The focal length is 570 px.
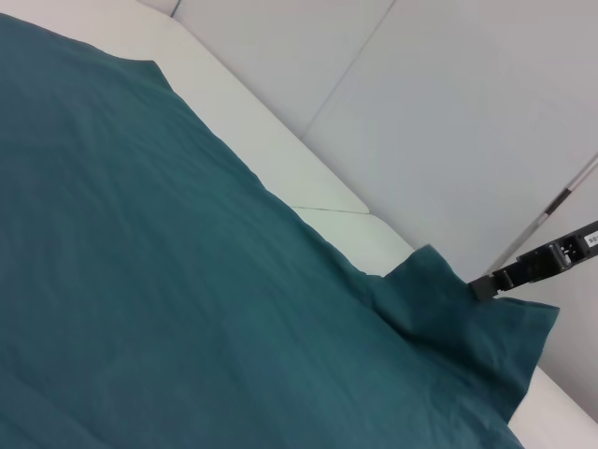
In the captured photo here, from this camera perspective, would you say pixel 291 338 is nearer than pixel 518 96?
Yes

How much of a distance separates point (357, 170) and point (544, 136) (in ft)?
0.890

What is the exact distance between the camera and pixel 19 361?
27.3 centimetres

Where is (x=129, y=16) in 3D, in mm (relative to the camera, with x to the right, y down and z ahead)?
(-254, -329, 894)

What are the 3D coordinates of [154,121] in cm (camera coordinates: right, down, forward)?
(-14.9, -11.5, 61.5)

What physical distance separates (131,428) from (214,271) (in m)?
0.177

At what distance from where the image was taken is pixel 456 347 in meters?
0.529

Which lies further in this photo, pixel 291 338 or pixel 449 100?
pixel 449 100

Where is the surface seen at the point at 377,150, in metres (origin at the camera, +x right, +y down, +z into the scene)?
(0.130, -0.119, 0.872)

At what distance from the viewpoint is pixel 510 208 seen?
77.1 centimetres

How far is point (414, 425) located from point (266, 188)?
1.062 feet

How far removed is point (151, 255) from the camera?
0.411m

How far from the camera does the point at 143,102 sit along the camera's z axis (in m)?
0.636

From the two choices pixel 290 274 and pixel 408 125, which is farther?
pixel 408 125

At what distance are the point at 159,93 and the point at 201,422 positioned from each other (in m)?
0.468

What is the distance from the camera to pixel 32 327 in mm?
295

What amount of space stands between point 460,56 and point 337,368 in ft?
1.745

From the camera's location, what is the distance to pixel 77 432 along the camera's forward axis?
0.857 feet

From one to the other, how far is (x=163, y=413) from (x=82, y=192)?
0.640ft

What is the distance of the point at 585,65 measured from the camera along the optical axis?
2.328ft

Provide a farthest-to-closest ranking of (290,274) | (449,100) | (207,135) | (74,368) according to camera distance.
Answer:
1. (449,100)
2. (207,135)
3. (290,274)
4. (74,368)

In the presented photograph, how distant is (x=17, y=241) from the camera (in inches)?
13.39

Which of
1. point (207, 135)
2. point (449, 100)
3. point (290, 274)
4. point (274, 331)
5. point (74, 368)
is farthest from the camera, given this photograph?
point (449, 100)
